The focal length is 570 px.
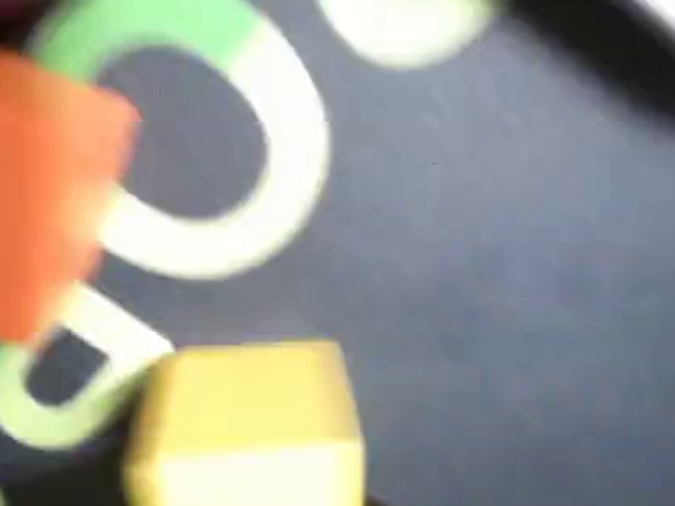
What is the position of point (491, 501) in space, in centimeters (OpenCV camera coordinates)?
(3.0, 4.8, 11.2)

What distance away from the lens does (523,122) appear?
8.9 centimetres

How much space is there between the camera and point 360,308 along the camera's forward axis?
0.319 feet

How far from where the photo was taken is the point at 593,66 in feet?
0.29

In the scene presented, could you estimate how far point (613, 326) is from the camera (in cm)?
10.1

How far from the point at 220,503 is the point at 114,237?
0.148 feet

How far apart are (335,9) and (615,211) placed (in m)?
0.05

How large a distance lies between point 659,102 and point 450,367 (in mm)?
52

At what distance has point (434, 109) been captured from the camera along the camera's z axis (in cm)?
8.7

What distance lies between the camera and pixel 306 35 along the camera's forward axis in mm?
83

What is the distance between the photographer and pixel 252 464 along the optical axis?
0.07 meters

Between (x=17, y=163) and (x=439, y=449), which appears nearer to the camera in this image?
(x=17, y=163)

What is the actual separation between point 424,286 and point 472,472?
0.04m

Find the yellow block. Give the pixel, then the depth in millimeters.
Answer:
(247,469), 74 millimeters

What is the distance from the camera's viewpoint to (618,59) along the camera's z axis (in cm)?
9.0

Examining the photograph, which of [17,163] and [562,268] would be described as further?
[562,268]

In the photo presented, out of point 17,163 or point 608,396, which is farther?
point 608,396

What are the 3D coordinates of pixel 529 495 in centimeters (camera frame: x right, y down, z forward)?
(3.7, 4.7, 11.2)
